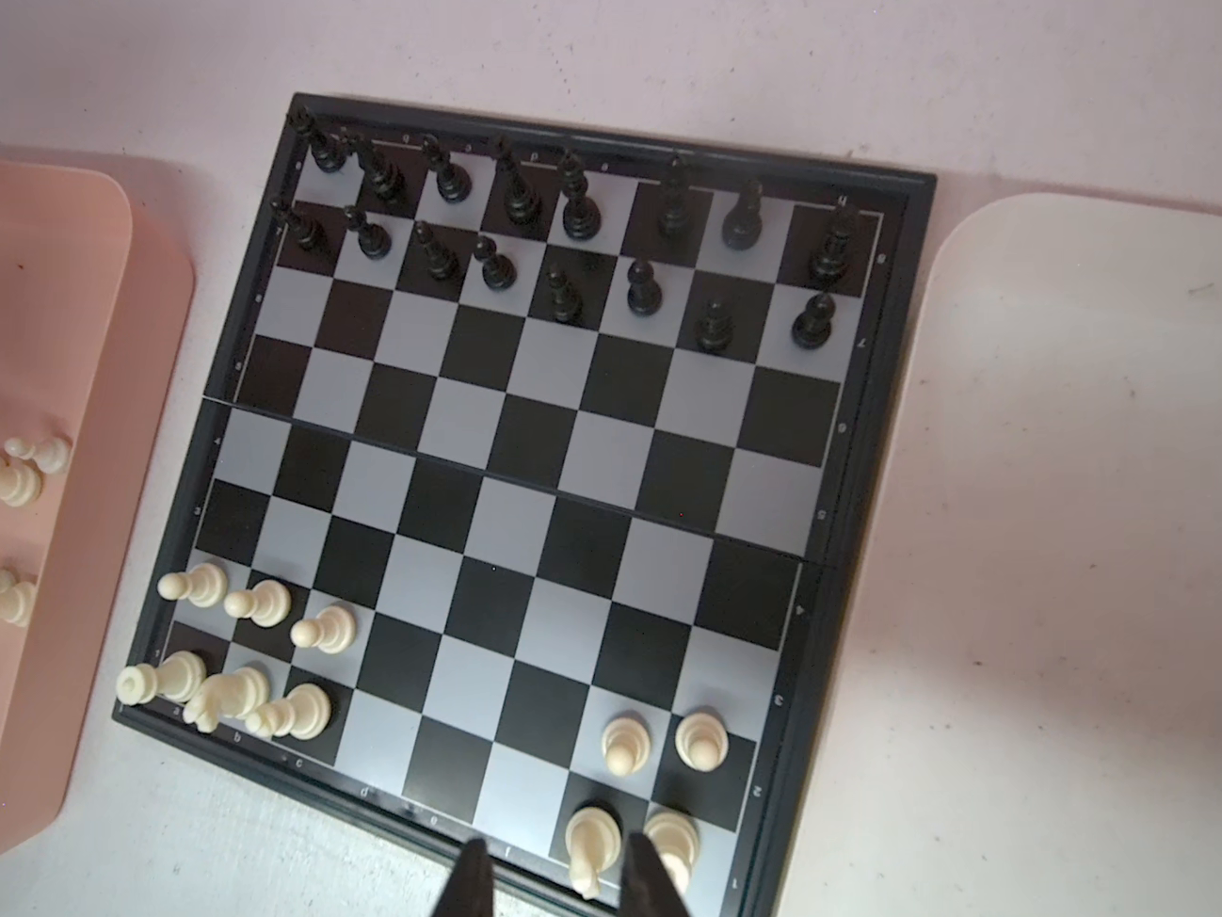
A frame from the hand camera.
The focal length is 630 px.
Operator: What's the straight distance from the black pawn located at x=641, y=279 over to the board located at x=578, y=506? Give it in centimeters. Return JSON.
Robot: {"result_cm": 7.3}
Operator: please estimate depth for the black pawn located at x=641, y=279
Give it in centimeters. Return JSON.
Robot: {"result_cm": 20.6}
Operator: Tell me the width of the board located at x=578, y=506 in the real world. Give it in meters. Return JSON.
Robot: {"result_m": 0.248}
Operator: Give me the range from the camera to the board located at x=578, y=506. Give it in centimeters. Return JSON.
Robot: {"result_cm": 21.9}
